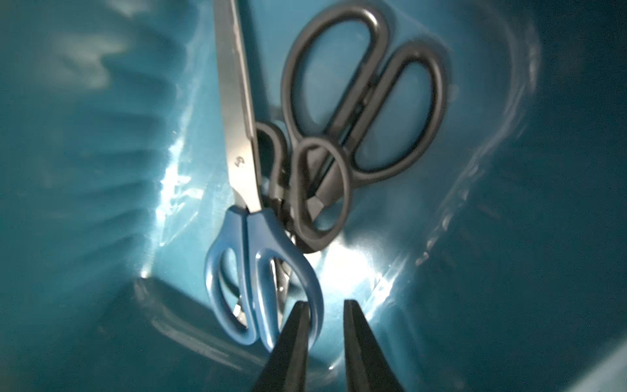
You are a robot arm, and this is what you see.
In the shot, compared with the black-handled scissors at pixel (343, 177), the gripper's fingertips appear lower.
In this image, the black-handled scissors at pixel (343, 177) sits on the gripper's right.
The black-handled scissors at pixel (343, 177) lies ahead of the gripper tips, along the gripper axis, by 2.5 centimeters.
